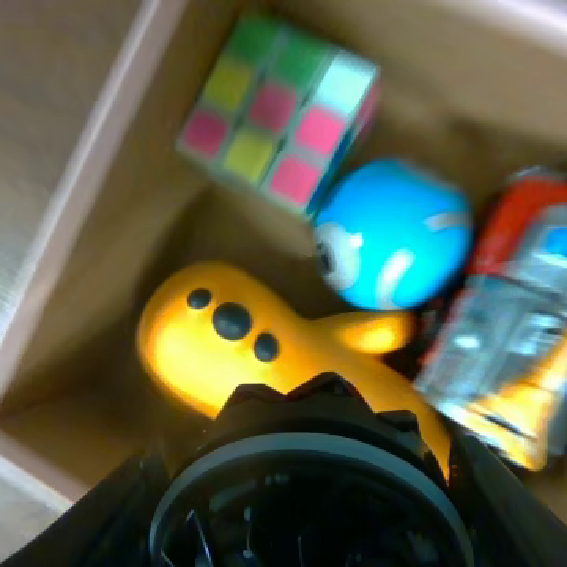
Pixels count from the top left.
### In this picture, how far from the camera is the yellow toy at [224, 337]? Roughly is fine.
Around 18 cm.

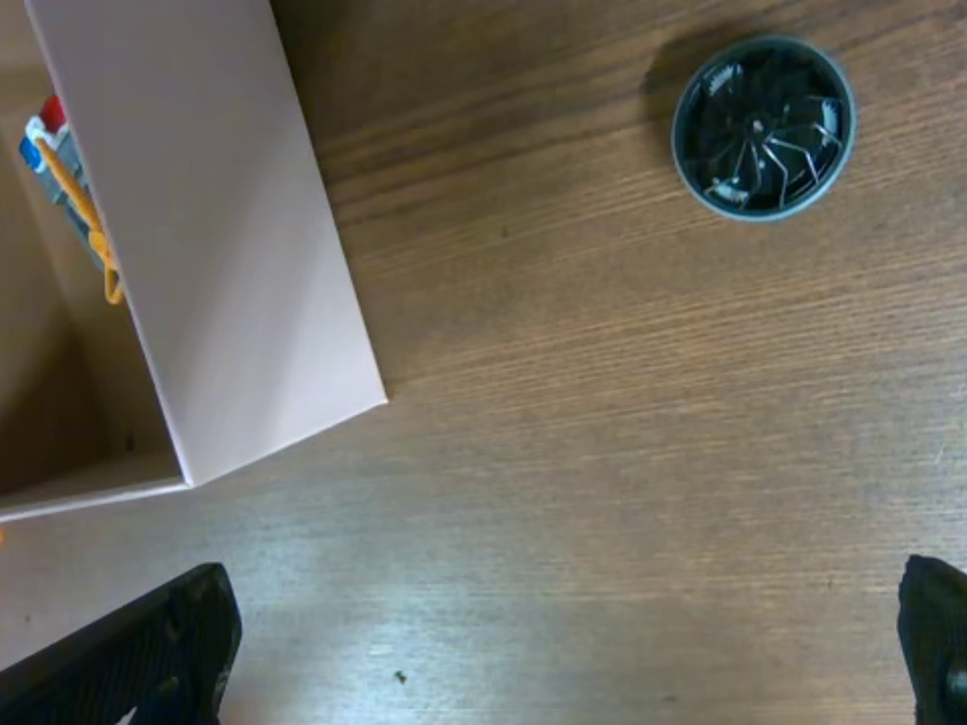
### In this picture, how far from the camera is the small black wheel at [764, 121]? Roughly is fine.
Around 19 cm.

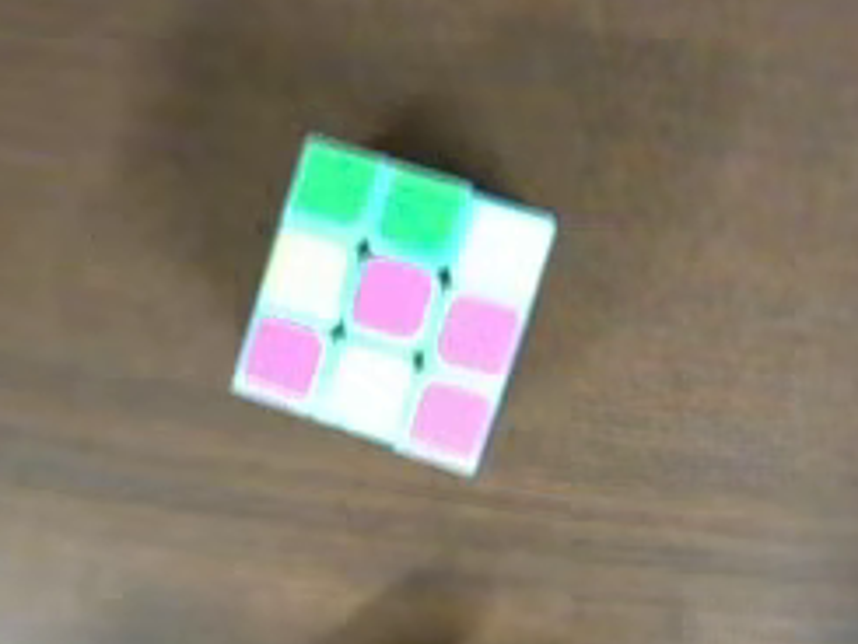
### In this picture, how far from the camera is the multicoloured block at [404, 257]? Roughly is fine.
Around 24 cm.

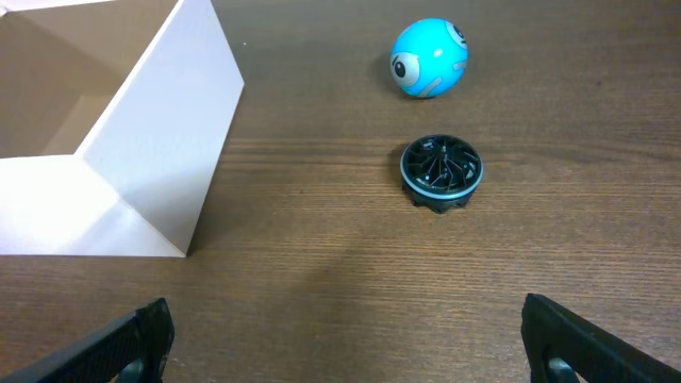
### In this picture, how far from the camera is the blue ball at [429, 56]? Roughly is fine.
Around 26 cm.

